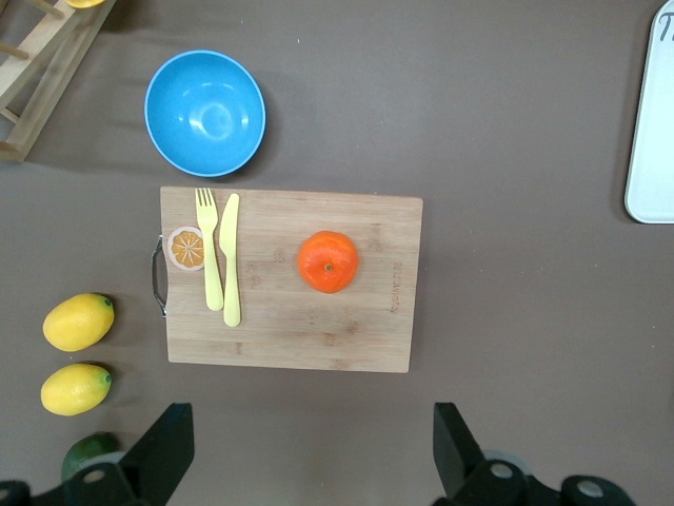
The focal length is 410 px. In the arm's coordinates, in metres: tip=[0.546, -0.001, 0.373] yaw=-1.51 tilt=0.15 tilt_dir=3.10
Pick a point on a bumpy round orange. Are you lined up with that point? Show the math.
Bumpy round orange: at (329, 260)
Where the gripper would land: (335, 247)
Error right in the image ~ -0.007 m
Error up in the image ~ -0.015 m
Image right, in the arm's axes = (cos(yaw), sin(yaw)) = (cos(-1.51), sin(-1.51)) = (0.061, -0.998)
Image up, in the arm's axes = (-sin(yaw), cos(yaw)) = (0.998, 0.061)
Move = error right * image right + error up * image up = -0.007 * (0.061, -0.998) + (-0.015) * (0.998, 0.061) = (-0.015, 0.006) m
New position = tip + move = (0.546, -0.001) + (-0.015, 0.006) = (0.531, 0.005) m
Length of the move = sqrt((-0.015)**2 + 0.006**2) = 0.016 m
Lined up (within 0.02 m)? 0.016 < 0.02, so yes
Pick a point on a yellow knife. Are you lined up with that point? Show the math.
Yellow knife: at (230, 215)
Where the gripper would land: (335, 247)
Error right in the image ~ -0.133 m
Error up in the image ~ 0.032 m
Image right, in the arm's axes = (cos(yaw), sin(yaw)) = (cos(-1.51), sin(-1.51)) = (0.061, -0.998)
Image up, in the arm's axes = (-sin(yaw), cos(yaw)) = (0.998, 0.061)
Move = error right * image right + error up * image up = -0.133 * (0.061, -0.998) + 0.032 * (0.998, 0.061) = (0.024, 0.135) m
New position = tip + move = (0.546, -0.001) + (0.024, 0.135) = (0.570, 0.134) m
Length of the move = sqrt(0.024**2 + 0.135**2) = 0.137 m
Lined up (within 0.02 m)? 0.137 >= 0.02, so no
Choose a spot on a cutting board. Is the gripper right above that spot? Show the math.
Cutting board: at (296, 327)
Where the gripper would land: (335, 247)
Error right in the image ~ -0.056 m
Error up in the image ~ -0.120 m
Image right, in the arm's axes = (cos(yaw), sin(yaw)) = (cos(-1.51), sin(-1.51)) = (0.061, -0.998)
Image up, in the arm's axes = (-sin(yaw), cos(yaw)) = (0.998, 0.061)
Move = error right * image right + error up * image up = -0.056 * (0.061, -0.998) + (-0.120) * (0.998, 0.061) = (-0.123, 0.049) m
New position = tip + move = (0.546, -0.001) + (-0.123, 0.049) = (0.423, 0.048) m
Length of the move = sqrt((-0.123)**2 + 0.049**2) = 0.132 m
Lined up (within 0.02 m)? 0.132 >= 0.02, so no
